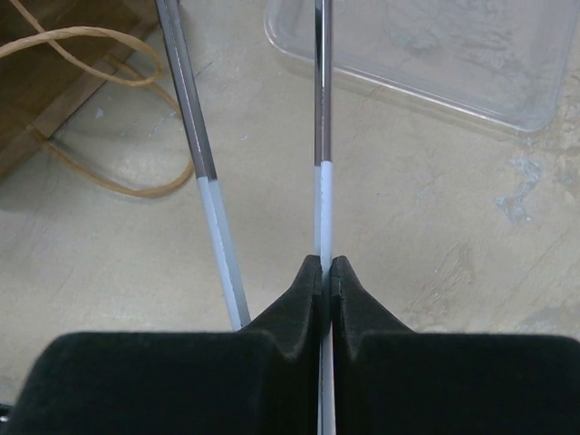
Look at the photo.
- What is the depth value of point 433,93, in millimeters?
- about 317 mm
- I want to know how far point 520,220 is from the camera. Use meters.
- about 0.319 m
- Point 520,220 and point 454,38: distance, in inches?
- about 6.5 in
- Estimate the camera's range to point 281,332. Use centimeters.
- about 7.9 cm
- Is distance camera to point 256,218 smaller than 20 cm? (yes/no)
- no
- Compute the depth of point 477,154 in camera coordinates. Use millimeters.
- about 318 mm
